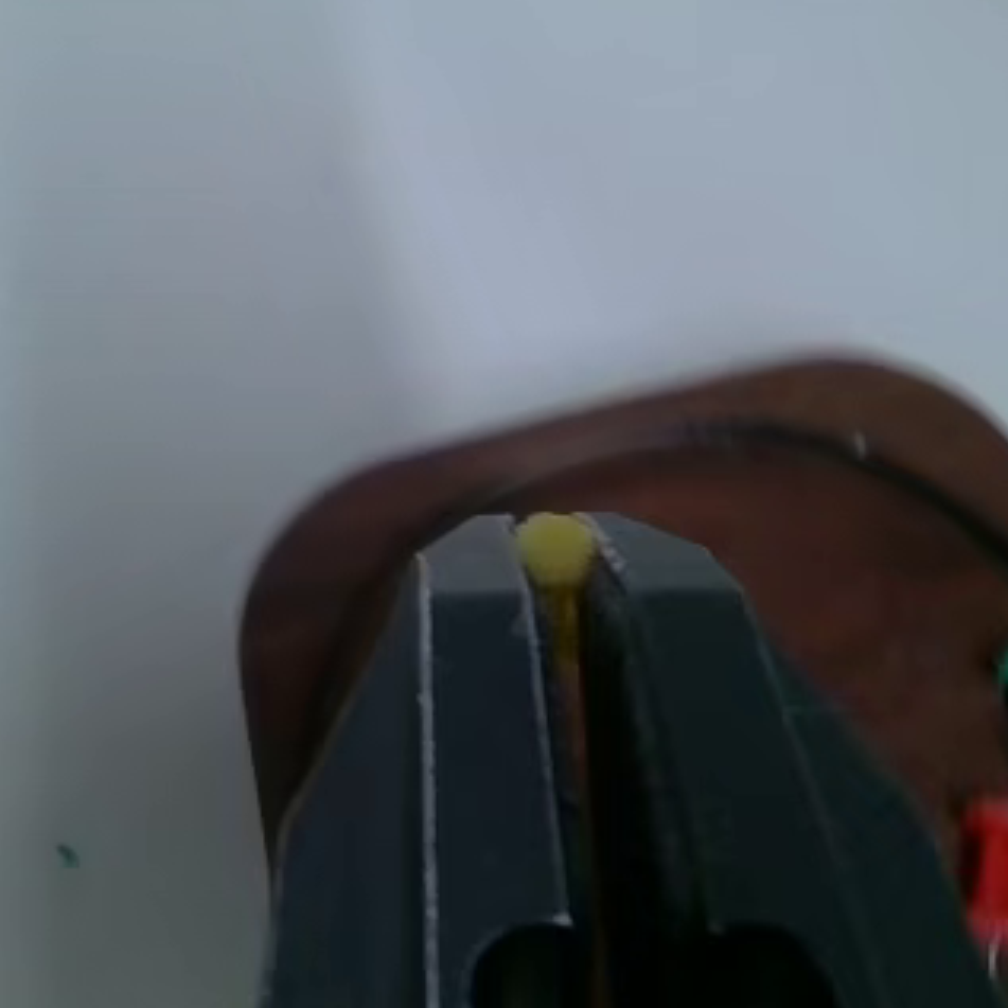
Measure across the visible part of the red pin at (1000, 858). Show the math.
Real size ≈ 1.6 cm
Opposite edges: (1000, 796), (1000, 955)
Size in the image = 955 − 796 = 159 px
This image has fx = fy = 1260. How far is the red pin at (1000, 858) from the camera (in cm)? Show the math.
Depth = focal length × real size / size in the image = 1260 × 1.6 / 159 = 12.7 cm
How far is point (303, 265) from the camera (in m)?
0.189
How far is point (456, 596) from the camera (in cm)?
7.9
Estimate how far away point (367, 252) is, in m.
0.189
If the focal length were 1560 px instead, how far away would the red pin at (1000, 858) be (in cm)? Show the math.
Depth = focal length × real size / size in the image = 1560 × 1.6 / 159 = 15.7 cm
